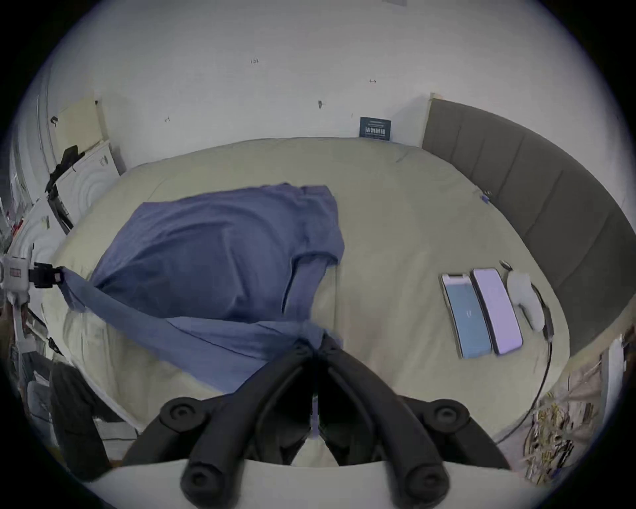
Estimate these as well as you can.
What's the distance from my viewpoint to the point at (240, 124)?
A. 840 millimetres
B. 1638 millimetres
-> A
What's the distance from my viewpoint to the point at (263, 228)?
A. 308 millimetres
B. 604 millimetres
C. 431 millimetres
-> A
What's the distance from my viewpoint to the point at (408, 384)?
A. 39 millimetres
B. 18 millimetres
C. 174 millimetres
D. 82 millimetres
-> C
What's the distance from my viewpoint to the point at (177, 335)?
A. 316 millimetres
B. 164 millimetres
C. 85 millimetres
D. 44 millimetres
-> B
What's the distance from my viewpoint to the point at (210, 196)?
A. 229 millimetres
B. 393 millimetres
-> B
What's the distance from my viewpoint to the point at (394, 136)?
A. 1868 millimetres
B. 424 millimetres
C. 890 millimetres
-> C
